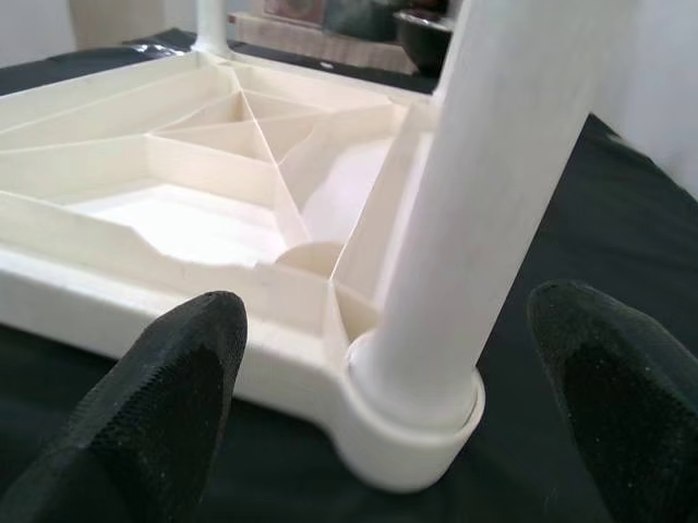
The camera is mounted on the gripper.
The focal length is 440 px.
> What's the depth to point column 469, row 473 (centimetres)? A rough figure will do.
~17 cm
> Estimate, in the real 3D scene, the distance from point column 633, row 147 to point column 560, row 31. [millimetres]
~593 mm
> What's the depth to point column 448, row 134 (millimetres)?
~110 mm
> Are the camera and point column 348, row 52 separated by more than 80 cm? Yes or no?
Yes
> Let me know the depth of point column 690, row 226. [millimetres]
~445 mm
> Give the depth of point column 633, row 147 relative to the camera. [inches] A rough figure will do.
~23 in
